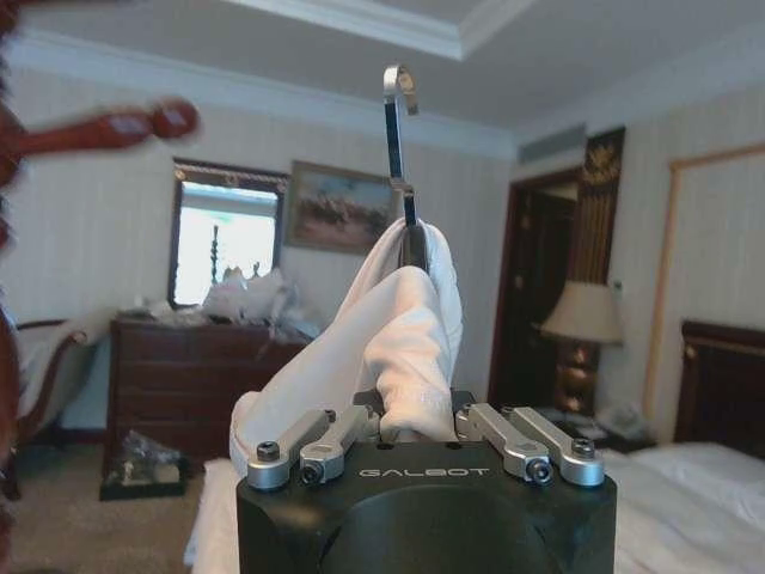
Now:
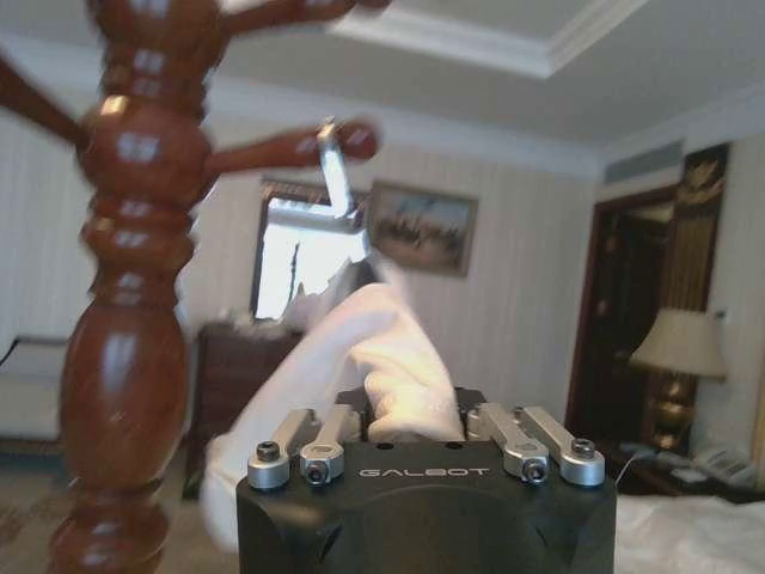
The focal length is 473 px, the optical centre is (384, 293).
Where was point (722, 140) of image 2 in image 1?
[619, 125]
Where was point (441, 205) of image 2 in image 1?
[363, 185]
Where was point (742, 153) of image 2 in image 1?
[635, 137]
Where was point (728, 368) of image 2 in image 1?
[625, 335]
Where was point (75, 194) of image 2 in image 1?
out of view
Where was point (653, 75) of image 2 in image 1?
[557, 61]
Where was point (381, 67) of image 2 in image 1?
[296, 44]
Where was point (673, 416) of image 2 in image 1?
[579, 380]
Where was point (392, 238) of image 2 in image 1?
[315, 220]
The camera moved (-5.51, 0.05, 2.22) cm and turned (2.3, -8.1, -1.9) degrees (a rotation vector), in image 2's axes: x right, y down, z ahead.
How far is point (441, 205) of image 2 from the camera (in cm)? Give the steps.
Match in image 1: (363, 185)
Lens distortion: small
Corrected for the turn = (363, 185) rotated by (-2.3, 8.1, 1.9) degrees = (433, 205)
Disparity in x = 433 - 441 = -8 px, too small to triangulate
Depth ≈ 350.9 cm
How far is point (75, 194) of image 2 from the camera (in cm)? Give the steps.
Match in image 1: out of view, so can't triangulate
Depth ≈ 308.0 cm
